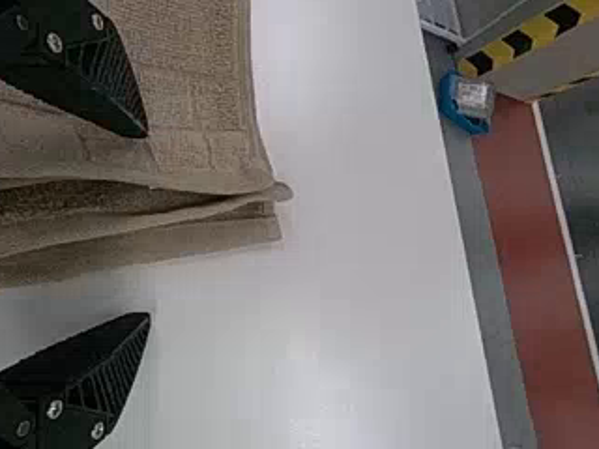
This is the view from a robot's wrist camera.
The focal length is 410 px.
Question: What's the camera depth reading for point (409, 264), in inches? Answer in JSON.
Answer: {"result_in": 12.1}

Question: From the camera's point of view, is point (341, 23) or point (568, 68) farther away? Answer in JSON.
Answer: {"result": "point (568, 68)"}

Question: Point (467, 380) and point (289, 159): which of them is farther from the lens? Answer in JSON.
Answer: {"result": "point (467, 380)"}

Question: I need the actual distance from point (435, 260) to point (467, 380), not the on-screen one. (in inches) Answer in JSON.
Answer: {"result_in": 3.8}

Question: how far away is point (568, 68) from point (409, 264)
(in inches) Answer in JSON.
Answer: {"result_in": 94.5}

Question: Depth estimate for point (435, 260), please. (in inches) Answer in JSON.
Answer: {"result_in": 12.9}

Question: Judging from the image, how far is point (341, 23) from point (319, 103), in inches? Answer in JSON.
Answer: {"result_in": 3.3}

